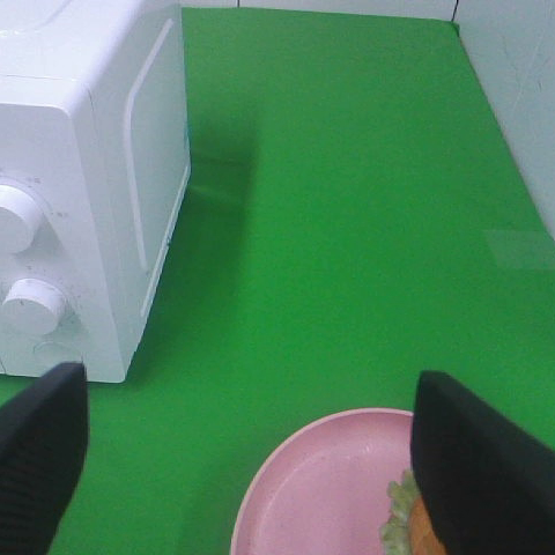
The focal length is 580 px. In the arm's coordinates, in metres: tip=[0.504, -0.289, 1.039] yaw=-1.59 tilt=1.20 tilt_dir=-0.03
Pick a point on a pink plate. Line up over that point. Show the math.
Pink plate: at (315, 491)
Where the gripper would land: below the picture
Error right in the picture ~ 0.057 m
Error up in the picture ~ 0.114 m
Picture right, in the arm's axes = (cos(yaw), sin(yaw)) = (cos(-1.59), sin(-1.59)) = (-0.019, -1.000)
Picture up, in the arm's axes = (-sin(yaw), cos(yaw)) = (1.000, -0.019)
Move = error right * picture right + error up * picture up = 0.057 * (-0.019, -1.000) + 0.114 * (1.000, -0.019) = (0.113, -0.059) m
Goal = tip + move = (0.504, -0.289) + (0.113, -0.059) = (0.617, -0.348) m
Length of the move = sqrt(0.113**2 + (-0.059)**2) = 0.127 m
Lined up to begin with (within 0.02 m)? 0.127 >= 0.02, so no
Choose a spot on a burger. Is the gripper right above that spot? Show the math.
Burger: at (409, 523)
Where the gripper would land: below the picture
Error right in the picture ~ 0.097 m
Error up in the picture ~ 0.069 m
Picture right, in the arm's axes = (cos(yaw), sin(yaw)) = (cos(-1.59), sin(-1.59)) = (-0.019, -1.000)
Picture up, in the arm's axes = (-sin(yaw), cos(yaw)) = (1.000, -0.019)
Move = error right * picture right + error up * picture up = 0.097 * (-0.019, -1.000) + 0.069 * (1.000, -0.019) = (0.067, -0.098) m
Goal = tip + move = (0.504, -0.289) + (0.067, -0.098) = (0.571, -0.387) m
Length of the move = sqrt(0.067**2 + (-0.098)**2) = 0.119 m
Lined up (within 0.02 m)? 0.119 >= 0.02, so no
